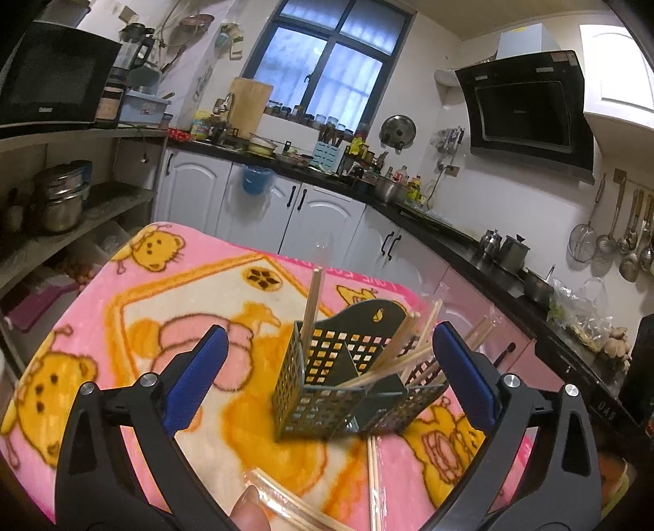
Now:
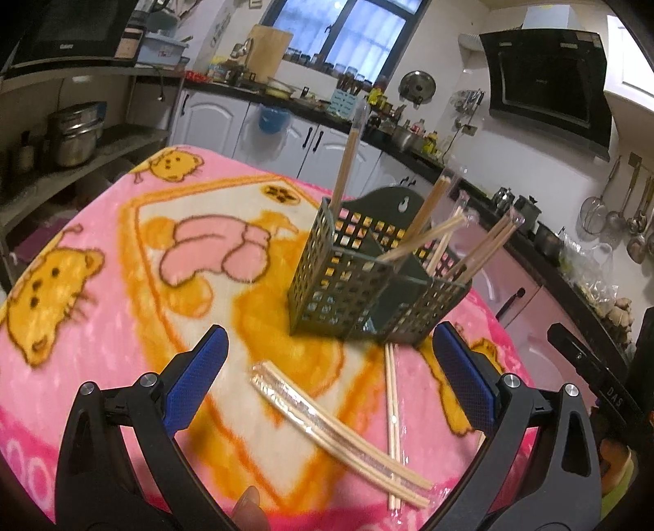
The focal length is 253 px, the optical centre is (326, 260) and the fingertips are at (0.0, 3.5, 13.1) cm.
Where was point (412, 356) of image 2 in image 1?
[394, 444]
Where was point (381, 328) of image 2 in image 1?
[362, 426]
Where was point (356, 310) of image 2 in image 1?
[340, 414]
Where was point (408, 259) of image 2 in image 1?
[379, 380]
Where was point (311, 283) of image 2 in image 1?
[289, 406]
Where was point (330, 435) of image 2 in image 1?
[317, 526]
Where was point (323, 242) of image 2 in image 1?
[296, 375]
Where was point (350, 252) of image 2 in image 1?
[321, 386]
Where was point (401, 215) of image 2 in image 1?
[376, 325]
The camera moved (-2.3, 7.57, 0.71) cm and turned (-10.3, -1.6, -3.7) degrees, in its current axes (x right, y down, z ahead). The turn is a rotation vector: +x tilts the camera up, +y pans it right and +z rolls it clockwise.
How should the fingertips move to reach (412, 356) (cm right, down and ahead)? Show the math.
Same point in image 1: (394, 444)
Lens distortion: too large to triangulate
Depth ~ 28.2 cm
Right of the camera ~ 10.5 cm
Down from the camera ~ 11.9 cm
From the fingertips = (right, down, depth) - fingertips = (10.5, 11.9, 28.2) - (0.0, 3.5, 13.1) = (10.5, 8.4, 15.1) cm
Is that point where the fingertips would close? no
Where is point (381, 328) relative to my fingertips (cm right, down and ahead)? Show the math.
Same point in image 1: (362, 426)
Lens distortion: too large to triangulate
Depth ~ 26.8 cm
Right of the camera ~ 6.0 cm
Down from the camera ~ 7.5 cm
From the fingertips = (right, down, depth) - fingertips = (6.0, 7.5, 26.8) - (0.0, 3.5, 13.1) = (6.0, 4.0, 13.7) cm
Is that point where the fingertips would close? no
